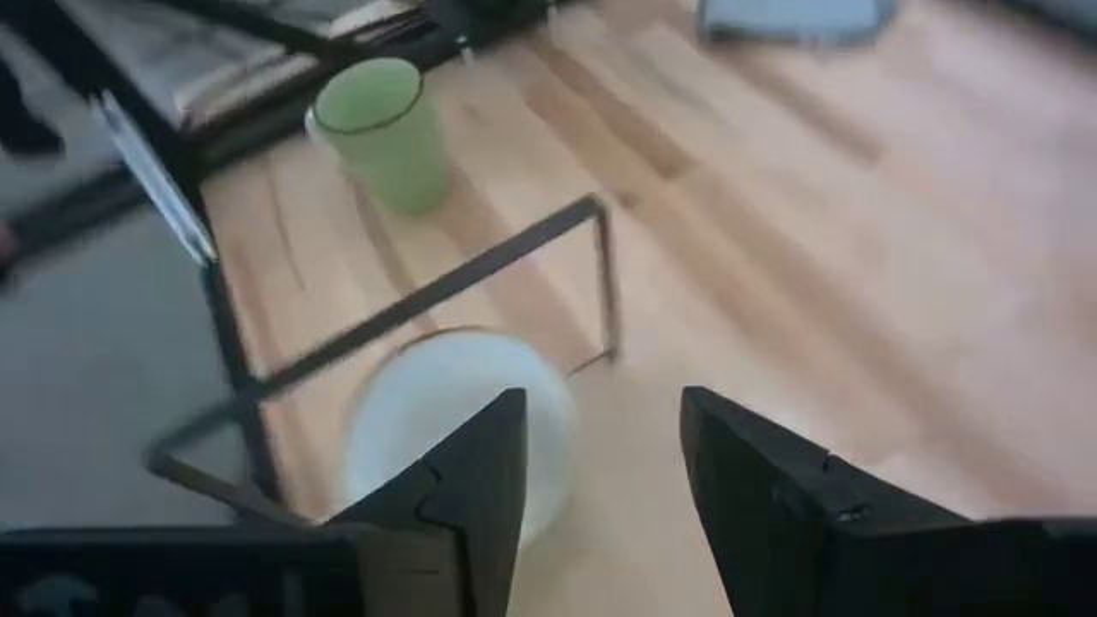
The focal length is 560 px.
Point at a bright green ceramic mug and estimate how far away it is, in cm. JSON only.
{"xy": [371, 119], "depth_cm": 42.2}
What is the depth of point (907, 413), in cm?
34.2
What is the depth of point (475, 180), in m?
0.506
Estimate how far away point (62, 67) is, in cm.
45.2
